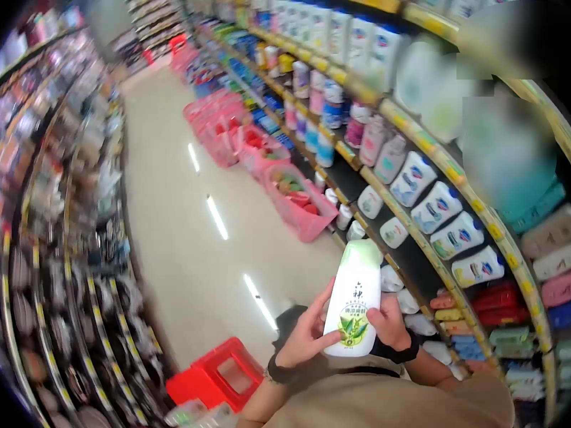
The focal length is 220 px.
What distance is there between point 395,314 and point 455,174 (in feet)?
1.154

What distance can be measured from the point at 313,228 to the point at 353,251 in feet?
3.442

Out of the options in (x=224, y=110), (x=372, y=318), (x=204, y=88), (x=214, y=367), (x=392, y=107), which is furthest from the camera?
(x=204, y=88)

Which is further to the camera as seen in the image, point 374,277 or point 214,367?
point 214,367

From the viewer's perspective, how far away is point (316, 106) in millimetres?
834

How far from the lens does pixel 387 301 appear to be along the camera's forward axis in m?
0.264

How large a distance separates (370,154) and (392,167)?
0.096 metres

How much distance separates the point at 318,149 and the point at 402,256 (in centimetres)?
66.3

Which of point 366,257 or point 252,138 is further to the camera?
point 252,138

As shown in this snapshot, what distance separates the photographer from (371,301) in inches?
9.66

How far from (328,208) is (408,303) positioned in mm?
680

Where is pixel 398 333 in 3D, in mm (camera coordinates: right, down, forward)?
(154, 167, 241)

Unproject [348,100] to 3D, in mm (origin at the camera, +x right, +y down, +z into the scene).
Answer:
(213, -388, 655)

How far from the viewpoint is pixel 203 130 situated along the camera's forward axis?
153.3 centimetres

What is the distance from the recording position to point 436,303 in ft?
2.462

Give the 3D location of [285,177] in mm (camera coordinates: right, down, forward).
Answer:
(0, -214, 1274)

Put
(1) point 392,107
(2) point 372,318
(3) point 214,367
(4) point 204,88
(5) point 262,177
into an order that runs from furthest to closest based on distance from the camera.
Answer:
1. (4) point 204,88
2. (5) point 262,177
3. (3) point 214,367
4. (1) point 392,107
5. (2) point 372,318

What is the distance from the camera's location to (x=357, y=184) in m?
0.961

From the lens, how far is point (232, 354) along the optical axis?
1030mm

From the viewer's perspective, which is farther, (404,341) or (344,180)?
(344,180)

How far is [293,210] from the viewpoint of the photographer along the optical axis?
47.97 inches

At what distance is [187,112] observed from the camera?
5.327 feet

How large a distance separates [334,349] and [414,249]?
78.9cm
